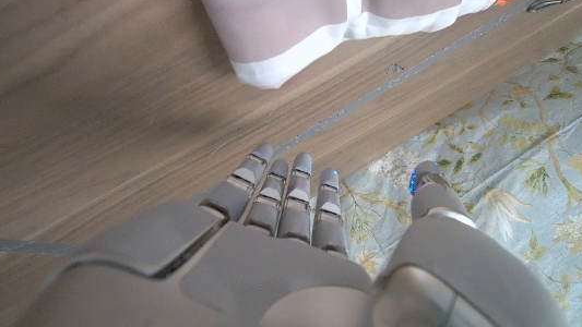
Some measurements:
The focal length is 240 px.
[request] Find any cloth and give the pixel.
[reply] 336,11
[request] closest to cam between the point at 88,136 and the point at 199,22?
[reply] the point at 199,22
